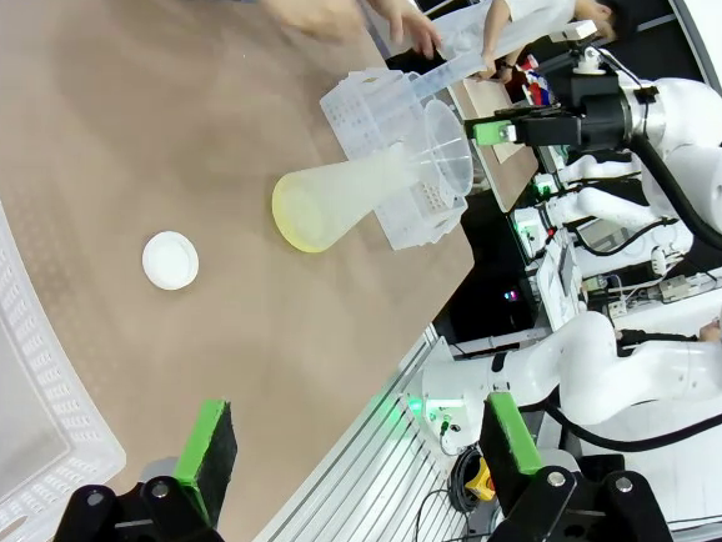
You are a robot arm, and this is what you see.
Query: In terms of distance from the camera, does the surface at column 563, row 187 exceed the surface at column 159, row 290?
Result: yep
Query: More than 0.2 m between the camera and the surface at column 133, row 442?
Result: yep
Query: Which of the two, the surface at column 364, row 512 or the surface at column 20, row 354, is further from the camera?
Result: For the surface at column 364, row 512 versus the surface at column 20, row 354, the deeper object is the surface at column 364, row 512.
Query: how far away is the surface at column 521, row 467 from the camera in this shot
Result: The depth of the surface at column 521, row 467 is 0.103 m.
